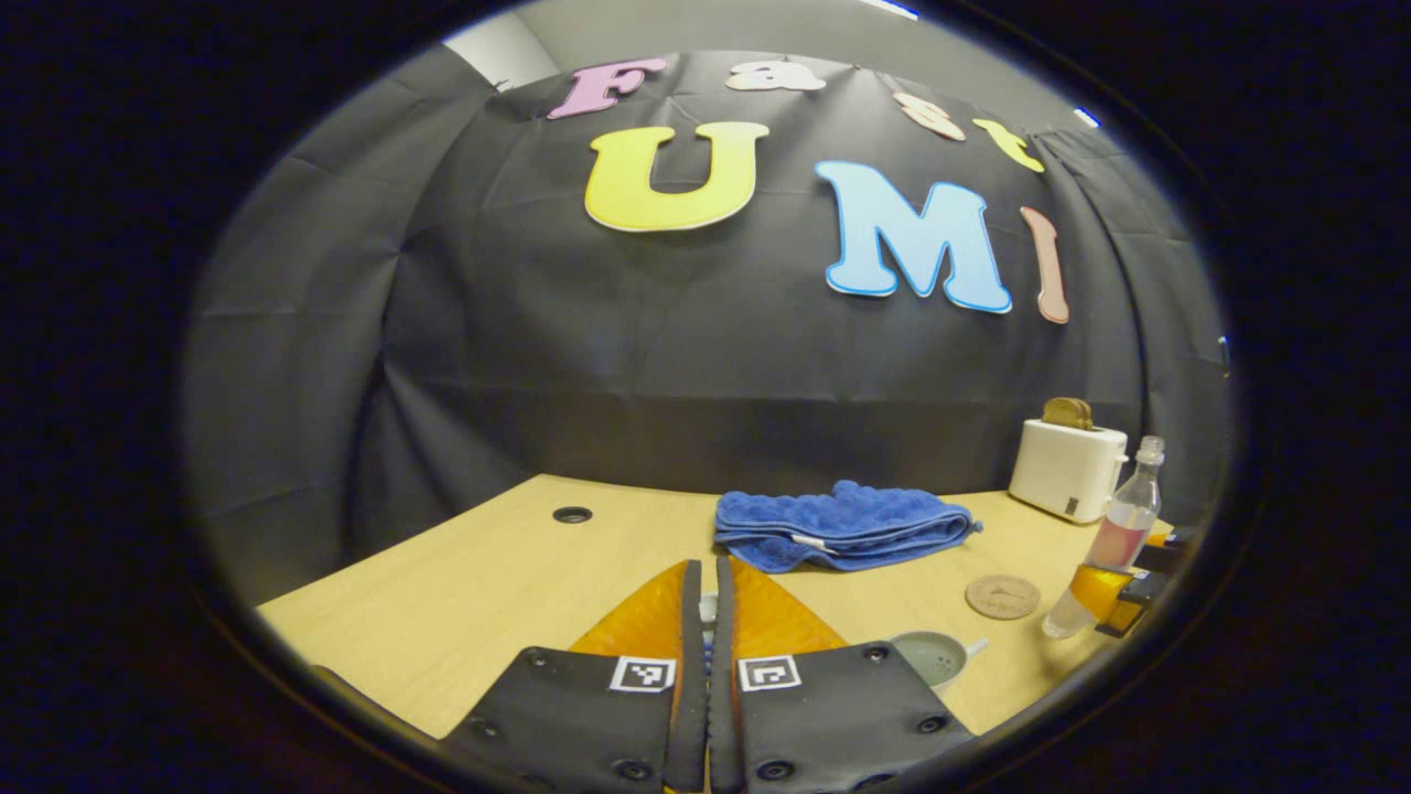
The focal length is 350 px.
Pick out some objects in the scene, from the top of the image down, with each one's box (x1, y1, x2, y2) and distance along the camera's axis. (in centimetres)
yellow letter U: [585, 121, 768, 232]; 51.1 cm
blue letter M: [815, 161, 1012, 313]; 48.7 cm
blue towel: [715, 480, 982, 573]; 38.3 cm

